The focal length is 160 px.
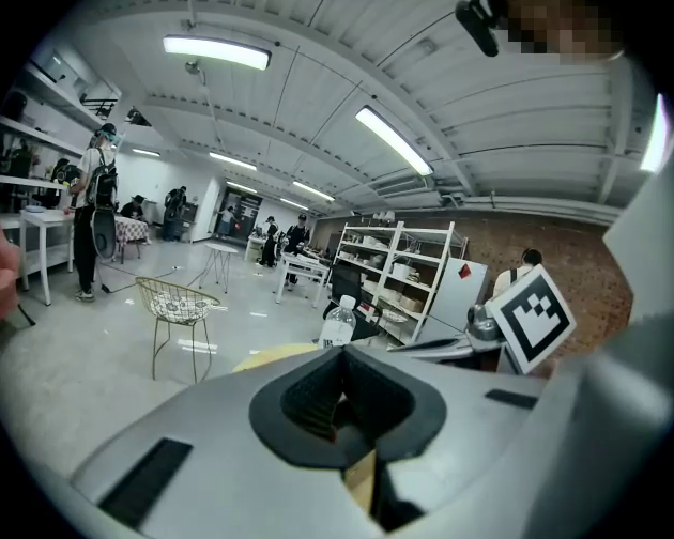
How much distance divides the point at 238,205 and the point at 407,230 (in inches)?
212.34

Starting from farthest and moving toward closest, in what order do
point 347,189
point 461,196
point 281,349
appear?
point 347,189
point 461,196
point 281,349

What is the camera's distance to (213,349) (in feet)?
3.865

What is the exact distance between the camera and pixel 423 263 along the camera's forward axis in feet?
9.673

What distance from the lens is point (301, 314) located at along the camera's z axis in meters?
2.527

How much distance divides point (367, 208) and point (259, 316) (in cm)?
423.2

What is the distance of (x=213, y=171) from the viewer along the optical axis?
3.954 m

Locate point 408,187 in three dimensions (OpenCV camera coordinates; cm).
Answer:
(134.2, -153.7, 270.2)

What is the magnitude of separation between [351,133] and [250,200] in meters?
4.366

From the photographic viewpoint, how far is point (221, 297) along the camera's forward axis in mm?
2078

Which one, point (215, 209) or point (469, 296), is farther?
point (215, 209)

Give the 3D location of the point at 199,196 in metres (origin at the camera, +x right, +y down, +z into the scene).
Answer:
(-4.413, -2.328, 3.973)

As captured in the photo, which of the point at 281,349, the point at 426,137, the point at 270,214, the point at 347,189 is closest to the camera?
the point at 281,349

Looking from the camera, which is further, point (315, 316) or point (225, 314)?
point (315, 316)

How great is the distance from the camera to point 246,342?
4.819 ft

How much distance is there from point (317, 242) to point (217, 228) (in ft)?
12.246

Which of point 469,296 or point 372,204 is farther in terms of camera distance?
point 372,204

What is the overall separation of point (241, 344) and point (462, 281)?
2.663 metres

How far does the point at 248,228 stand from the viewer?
17.040ft

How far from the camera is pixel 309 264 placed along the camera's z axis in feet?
8.872

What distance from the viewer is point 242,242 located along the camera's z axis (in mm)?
5242

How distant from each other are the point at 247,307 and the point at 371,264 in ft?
8.030

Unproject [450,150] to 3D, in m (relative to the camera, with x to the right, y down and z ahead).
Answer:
(1.474, -1.530, 1.531)
